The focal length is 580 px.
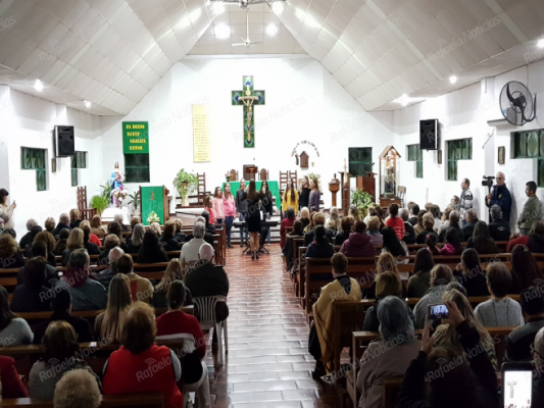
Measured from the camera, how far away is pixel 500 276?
12.6 ft

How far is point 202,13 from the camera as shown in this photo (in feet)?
50.1

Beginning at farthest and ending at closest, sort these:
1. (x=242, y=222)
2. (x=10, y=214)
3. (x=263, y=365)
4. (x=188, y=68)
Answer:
(x=188, y=68)
(x=242, y=222)
(x=10, y=214)
(x=263, y=365)

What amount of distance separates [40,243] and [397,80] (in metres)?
10.6

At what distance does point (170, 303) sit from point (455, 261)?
3.86 meters

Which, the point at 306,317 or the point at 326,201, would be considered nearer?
the point at 306,317

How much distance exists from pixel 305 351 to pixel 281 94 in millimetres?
14496

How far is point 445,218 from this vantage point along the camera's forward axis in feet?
30.8

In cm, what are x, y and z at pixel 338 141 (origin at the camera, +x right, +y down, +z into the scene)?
(222, -210, 1964)

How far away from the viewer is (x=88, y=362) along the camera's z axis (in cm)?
357

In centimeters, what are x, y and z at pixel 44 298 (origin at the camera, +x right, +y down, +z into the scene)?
(-186, 77, 475)

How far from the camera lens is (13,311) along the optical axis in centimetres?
475

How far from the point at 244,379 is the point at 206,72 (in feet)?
50.4

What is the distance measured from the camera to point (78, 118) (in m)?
17.2

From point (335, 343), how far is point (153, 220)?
29.6 feet

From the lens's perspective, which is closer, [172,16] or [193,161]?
[172,16]

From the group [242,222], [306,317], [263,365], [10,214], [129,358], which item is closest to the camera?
[129,358]

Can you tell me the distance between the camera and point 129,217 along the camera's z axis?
17884 mm

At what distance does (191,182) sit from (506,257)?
13.2 m

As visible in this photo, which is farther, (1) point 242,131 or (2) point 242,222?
(1) point 242,131

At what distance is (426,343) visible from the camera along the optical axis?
2649 millimetres

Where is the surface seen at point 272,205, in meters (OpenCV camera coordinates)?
(0.00, 0.04, 13.35)

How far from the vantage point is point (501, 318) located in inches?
154
